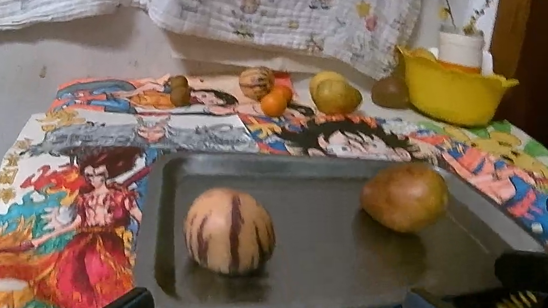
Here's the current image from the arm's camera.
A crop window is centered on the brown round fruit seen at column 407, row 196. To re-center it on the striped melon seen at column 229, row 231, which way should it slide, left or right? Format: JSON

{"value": "left"}

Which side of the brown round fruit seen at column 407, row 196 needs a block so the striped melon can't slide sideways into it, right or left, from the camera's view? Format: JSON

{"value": "left"}

